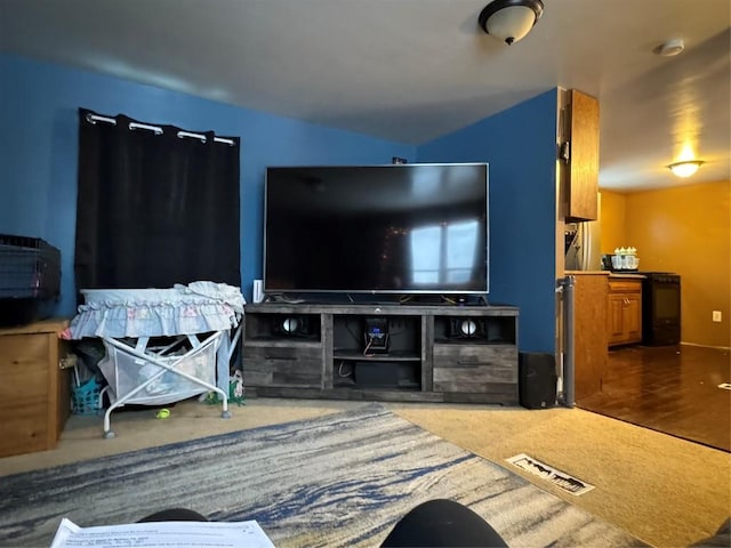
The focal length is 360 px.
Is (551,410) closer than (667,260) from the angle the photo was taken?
Yes

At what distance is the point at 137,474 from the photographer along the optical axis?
0.93 m

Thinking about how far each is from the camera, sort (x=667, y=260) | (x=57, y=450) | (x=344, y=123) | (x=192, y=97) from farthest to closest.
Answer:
1. (x=667, y=260)
2. (x=344, y=123)
3. (x=192, y=97)
4. (x=57, y=450)

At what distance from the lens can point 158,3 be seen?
1.61 meters

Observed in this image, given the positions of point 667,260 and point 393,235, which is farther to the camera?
point 667,260

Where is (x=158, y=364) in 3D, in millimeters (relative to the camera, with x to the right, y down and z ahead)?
(-1042, 457, 1797)

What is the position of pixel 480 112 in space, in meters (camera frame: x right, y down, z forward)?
(0.85, -1.19, 2.63)

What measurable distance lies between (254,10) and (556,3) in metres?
1.35

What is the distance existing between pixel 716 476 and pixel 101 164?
3395 millimetres

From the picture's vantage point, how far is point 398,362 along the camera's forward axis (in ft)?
7.77

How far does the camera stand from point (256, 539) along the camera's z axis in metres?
0.59

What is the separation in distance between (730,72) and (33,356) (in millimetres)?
3943

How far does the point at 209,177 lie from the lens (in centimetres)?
243

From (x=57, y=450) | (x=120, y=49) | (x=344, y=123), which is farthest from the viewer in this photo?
(x=344, y=123)

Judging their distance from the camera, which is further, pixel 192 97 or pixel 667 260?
pixel 667 260

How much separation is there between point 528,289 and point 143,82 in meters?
2.84

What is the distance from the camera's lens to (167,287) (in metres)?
2.31

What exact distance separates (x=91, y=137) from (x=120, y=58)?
478 mm

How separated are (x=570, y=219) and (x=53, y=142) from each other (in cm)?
321

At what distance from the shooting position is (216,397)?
2262mm

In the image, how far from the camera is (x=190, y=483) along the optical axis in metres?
0.96

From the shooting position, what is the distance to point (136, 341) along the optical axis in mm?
1950

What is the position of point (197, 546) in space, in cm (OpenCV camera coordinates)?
(-25, 41, 53)
